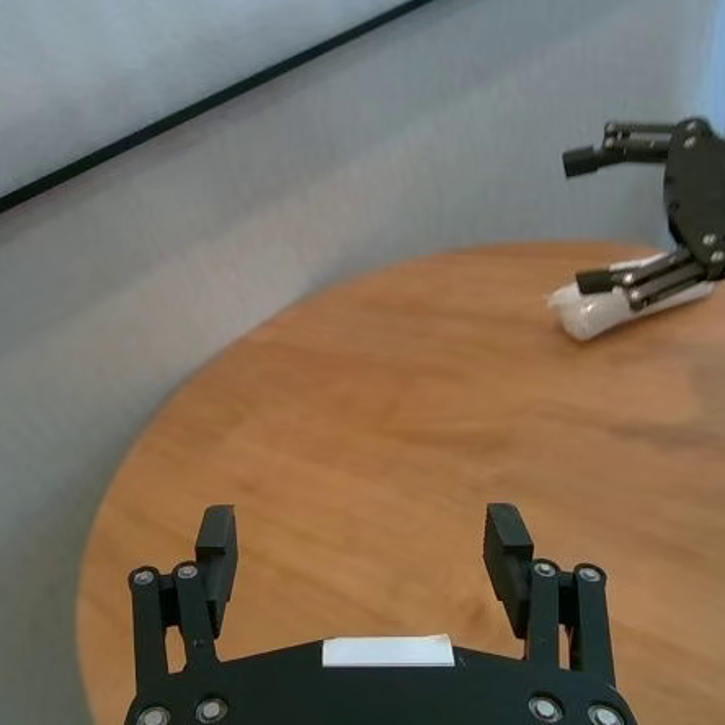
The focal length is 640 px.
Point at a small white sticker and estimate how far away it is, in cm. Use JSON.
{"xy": [405, 647], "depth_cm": 10.9}
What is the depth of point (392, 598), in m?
0.397
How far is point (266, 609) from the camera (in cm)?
41.8
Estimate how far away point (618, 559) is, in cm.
37.0
